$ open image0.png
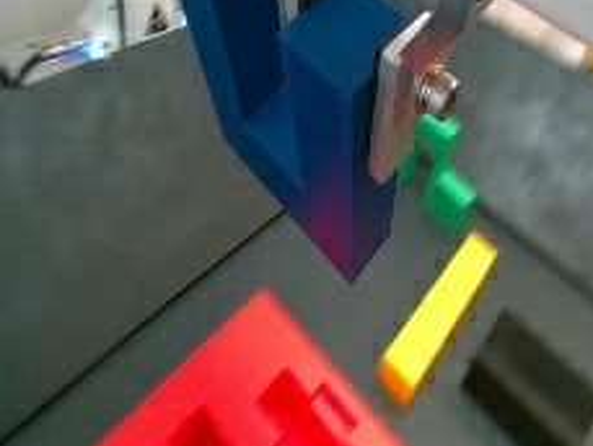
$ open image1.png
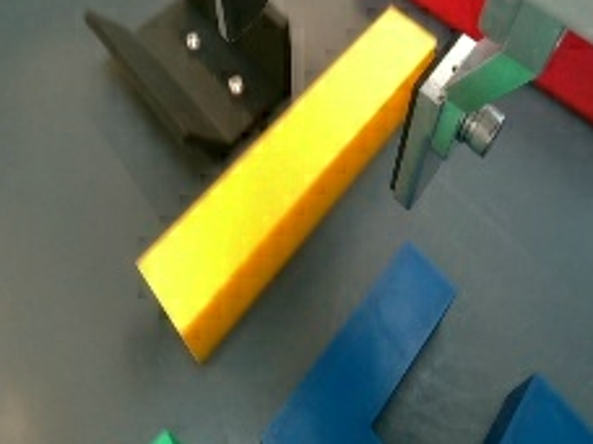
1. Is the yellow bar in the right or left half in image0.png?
right
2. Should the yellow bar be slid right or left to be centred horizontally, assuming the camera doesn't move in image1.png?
right
